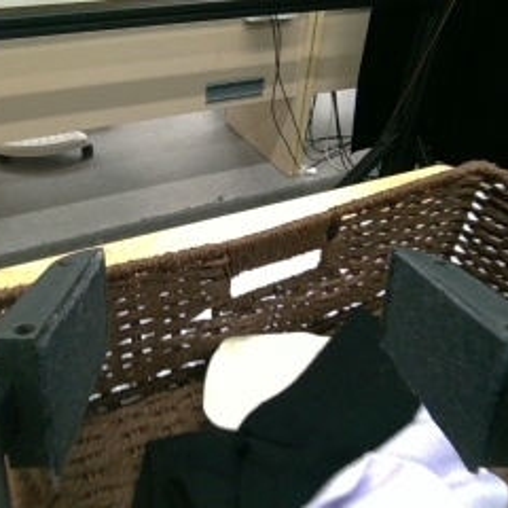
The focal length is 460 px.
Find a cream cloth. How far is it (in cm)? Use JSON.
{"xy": [259, 371], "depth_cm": 31.1}
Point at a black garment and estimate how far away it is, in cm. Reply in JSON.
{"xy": [322, 413], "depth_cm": 28.8}
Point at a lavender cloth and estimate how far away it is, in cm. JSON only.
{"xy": [405, 466], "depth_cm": 23.6}
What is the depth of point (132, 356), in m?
0.302
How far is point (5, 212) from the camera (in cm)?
160.6
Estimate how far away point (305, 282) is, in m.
0.337
